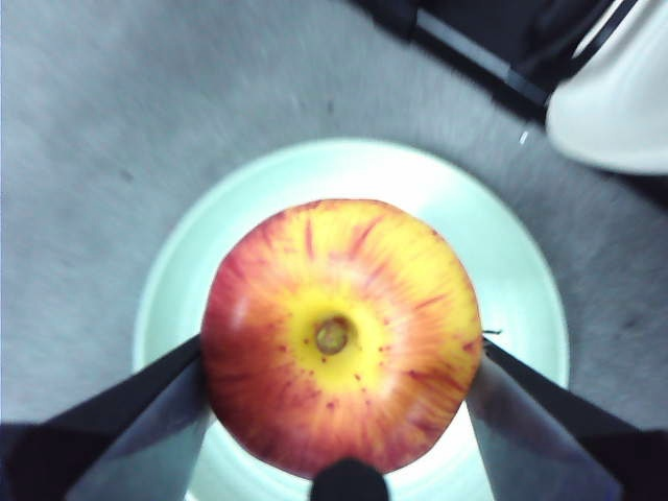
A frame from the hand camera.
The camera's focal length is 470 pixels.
Q: pointing at the apple: required horizontal and vertical move
In millimetres, please. Return JSON. Positive means right and up.
A: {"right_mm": 0, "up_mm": 18}
Q: From the wrist camera view, how far is the plate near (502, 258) from the fingertips? In millimetres, please. Return JSON.
A: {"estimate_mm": 127}
